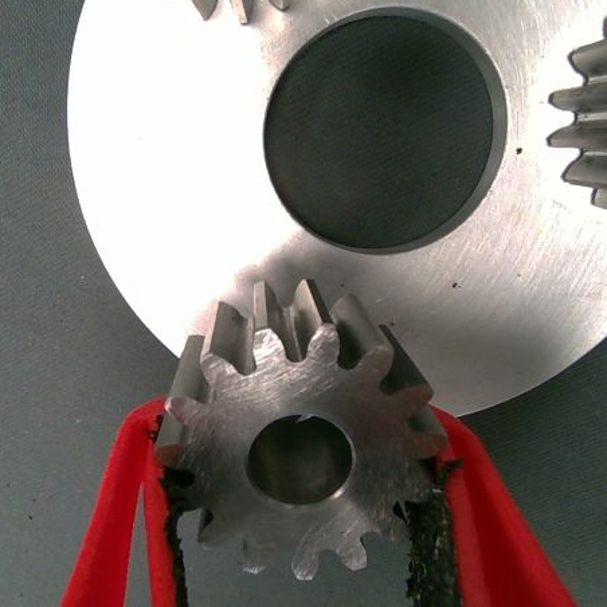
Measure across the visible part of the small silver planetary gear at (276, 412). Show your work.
True span ≈ 3.9 cm
Edges: (210, 330), (371, 532)
Span in the image = sqrt((371 - 210)^2 + (532 - 330)^2) = 258 px
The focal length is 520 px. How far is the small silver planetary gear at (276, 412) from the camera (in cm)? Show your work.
Depth = focal length * true span / span in the image = 520 * 3.9 / 258 = 7.9 cm
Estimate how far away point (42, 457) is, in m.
0.144
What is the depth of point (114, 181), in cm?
11.7
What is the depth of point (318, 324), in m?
0.075
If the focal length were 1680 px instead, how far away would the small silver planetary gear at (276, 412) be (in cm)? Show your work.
Depth = focal length * true span / span in the image = 1680 * 3.9 / 258 = 25.4 cm
